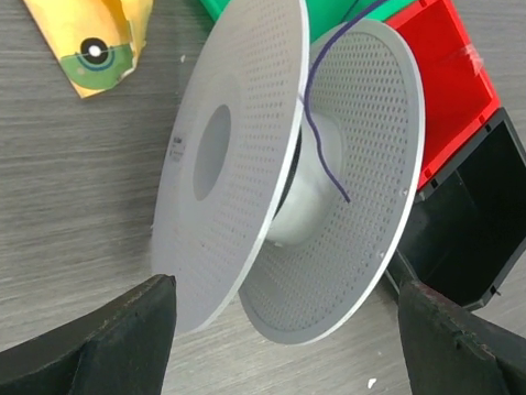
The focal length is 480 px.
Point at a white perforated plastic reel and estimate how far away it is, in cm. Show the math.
Pixel: (311, 280)
Endpoints: (292, 343), (400, 37)
Apparent size = sqrt((400 - 292)^2 + (343 - 37)^2) = 324 px
Physical size ≈ 16.9 cm
Depth = focal length * physical size / apparent size = 480 * 16.9 / 324 = 25.0 cm
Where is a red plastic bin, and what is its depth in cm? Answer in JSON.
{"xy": [460, 97], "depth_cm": 44.6}
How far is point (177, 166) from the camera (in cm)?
31.4
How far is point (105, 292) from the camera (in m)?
0.327
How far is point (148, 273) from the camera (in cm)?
34.2
